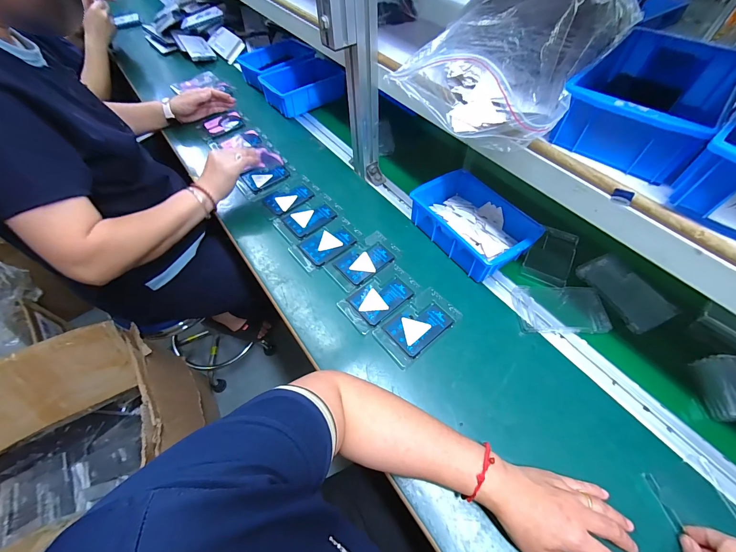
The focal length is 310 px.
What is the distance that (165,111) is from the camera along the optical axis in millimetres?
739

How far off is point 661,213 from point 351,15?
0.45m

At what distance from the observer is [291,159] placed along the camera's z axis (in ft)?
2.31

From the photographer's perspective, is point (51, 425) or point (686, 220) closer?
point (686, 220)

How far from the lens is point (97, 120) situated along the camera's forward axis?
560 mm

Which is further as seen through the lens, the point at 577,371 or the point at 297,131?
the point at 297,131

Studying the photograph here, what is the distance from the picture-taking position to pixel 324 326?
49.3 cm

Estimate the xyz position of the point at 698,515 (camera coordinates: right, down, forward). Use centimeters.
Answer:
(36.2, 26.3, 34.4)

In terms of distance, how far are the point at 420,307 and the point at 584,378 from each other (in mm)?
244

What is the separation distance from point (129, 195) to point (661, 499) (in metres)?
0.93

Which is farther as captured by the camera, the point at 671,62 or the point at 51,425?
the point at 51,425

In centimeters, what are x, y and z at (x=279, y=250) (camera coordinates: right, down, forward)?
(-16.1, -4.7, 57.2)

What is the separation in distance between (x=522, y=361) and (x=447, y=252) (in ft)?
0.68

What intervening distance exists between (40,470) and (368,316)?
3.354 feet

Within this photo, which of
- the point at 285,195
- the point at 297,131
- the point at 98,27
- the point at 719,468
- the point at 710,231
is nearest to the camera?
the point at 710,231

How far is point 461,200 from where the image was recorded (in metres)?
0.60

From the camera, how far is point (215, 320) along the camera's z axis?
1011 millimetres

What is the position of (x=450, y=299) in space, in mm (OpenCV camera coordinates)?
(133, 38, 502)

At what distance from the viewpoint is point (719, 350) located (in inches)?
18.03

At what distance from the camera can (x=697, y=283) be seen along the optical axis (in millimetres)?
311

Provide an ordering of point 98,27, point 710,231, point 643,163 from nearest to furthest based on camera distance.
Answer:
point 710,231 < point 643,163 < point 98,27

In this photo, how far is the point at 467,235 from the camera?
0.53m

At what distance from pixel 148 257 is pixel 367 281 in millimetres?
380
